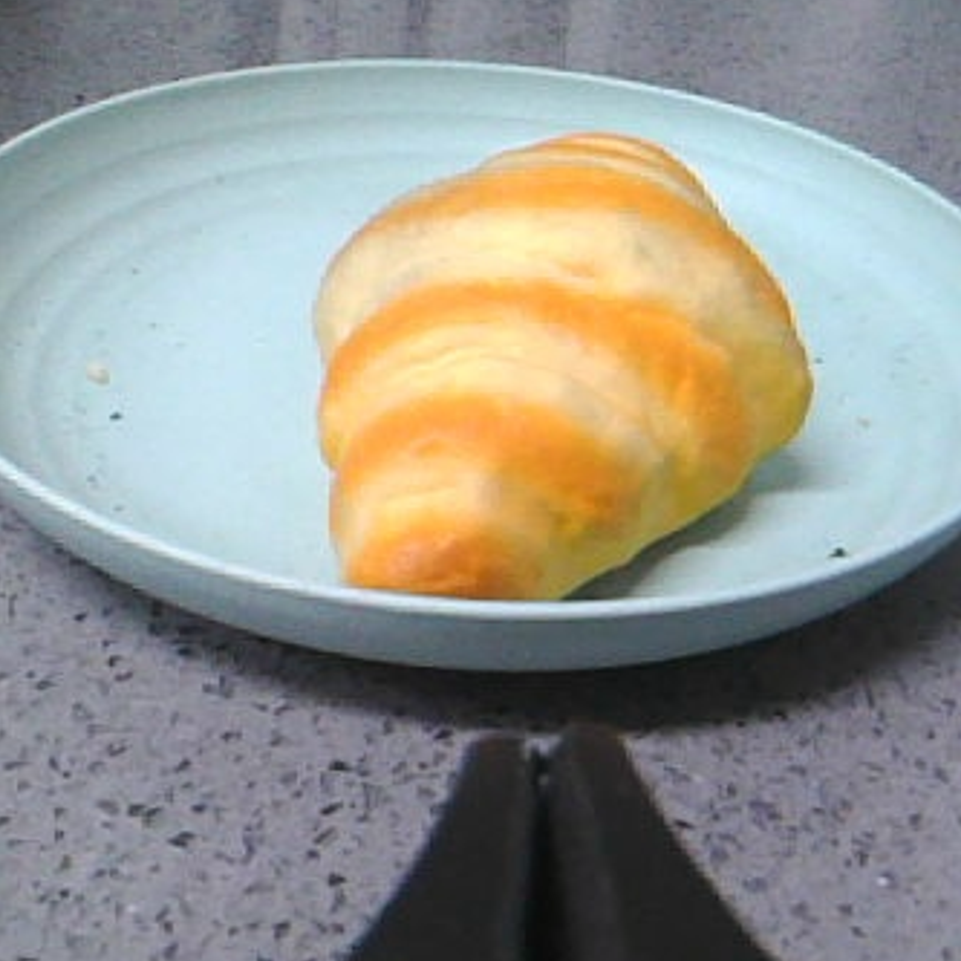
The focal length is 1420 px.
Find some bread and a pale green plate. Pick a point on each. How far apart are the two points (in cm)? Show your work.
Bread: at (549, 385), depth ≈ 20.2 cm
Pale green plate: at (90, 344), depth ≈ 26.3 cm
Gap across the image ≈ 8.5 cm
Depth gap = 26.3 - 20.2 = 6.1 cm
Distance = sqrt(gap across the image^2 + depth gap^2) = sqrt(8.5^2 + 6.1^2) = 10.5 cm
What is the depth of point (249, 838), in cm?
17.7
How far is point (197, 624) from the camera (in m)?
0.208
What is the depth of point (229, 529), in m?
0.224
